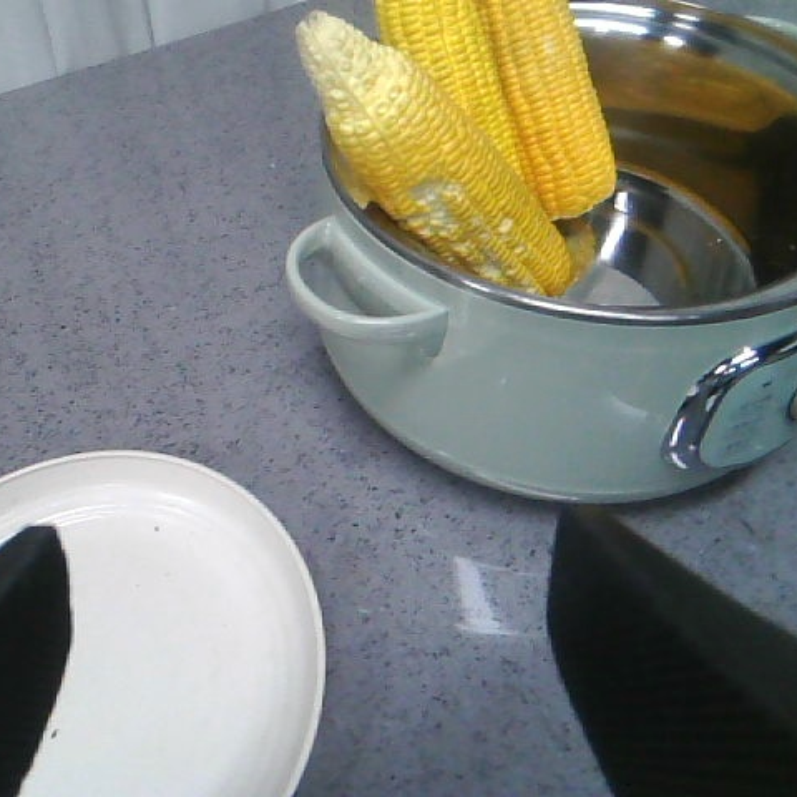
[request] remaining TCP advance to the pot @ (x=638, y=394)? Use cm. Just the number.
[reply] 17.6
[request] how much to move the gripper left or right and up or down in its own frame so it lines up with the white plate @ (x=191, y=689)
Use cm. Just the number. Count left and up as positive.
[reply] +4.5, -17.4
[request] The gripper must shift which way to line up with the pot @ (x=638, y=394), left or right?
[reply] right
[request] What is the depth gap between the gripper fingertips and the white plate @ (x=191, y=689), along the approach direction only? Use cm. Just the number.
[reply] 16.1
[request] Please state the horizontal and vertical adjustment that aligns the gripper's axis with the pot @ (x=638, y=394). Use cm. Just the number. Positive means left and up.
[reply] -12.4, -5.2
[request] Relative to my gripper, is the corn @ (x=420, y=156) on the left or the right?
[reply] right
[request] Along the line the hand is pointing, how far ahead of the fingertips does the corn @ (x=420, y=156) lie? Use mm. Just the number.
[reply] 208
